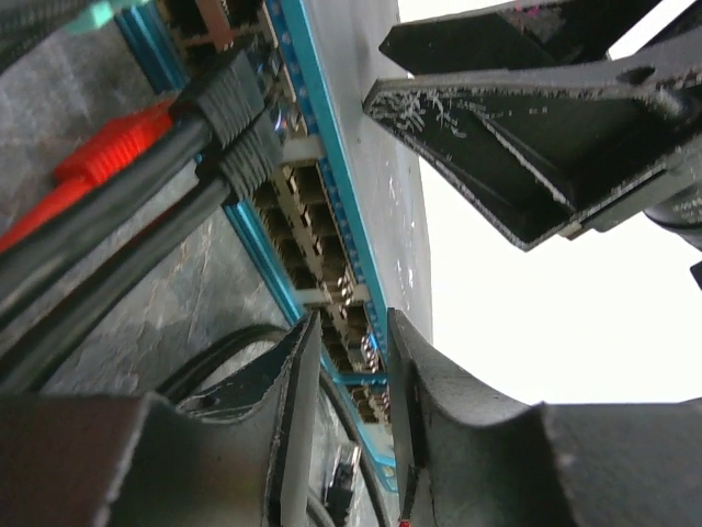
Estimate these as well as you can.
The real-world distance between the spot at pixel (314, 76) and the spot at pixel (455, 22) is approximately 10.1cm.
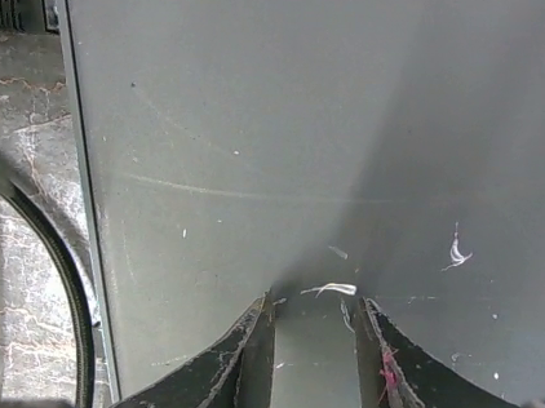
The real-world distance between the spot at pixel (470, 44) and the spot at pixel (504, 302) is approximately 7.5cm.
